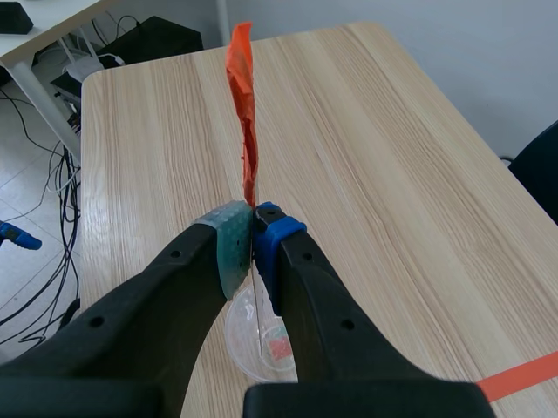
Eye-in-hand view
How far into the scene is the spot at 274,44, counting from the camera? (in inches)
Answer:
About 26.3 in
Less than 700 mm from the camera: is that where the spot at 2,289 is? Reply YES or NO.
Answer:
NO
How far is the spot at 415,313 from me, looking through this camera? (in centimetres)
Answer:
About 38.8 cm
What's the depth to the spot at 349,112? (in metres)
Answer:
About 0.565 m
